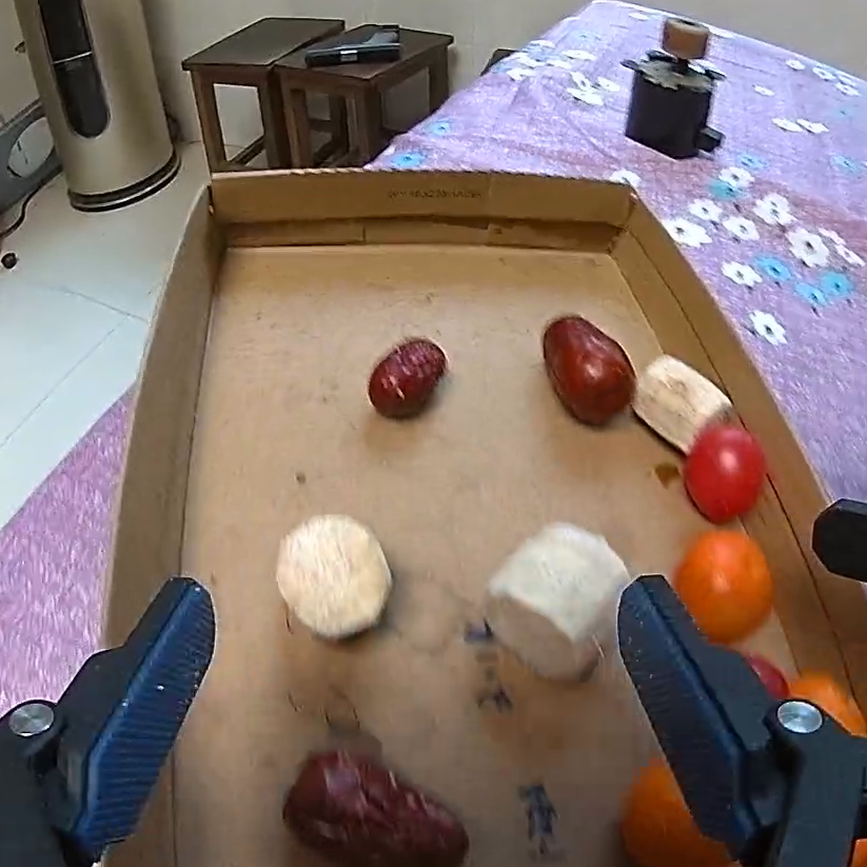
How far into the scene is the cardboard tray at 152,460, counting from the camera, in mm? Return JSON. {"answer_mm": 183}
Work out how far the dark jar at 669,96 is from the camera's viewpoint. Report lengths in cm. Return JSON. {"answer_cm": 36}
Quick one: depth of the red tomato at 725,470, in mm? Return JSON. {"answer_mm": 198}
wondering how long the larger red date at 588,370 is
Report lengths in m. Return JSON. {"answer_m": 0.04}
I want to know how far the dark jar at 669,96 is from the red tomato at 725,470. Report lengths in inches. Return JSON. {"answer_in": 11}
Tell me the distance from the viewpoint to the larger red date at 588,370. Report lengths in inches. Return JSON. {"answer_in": 9}
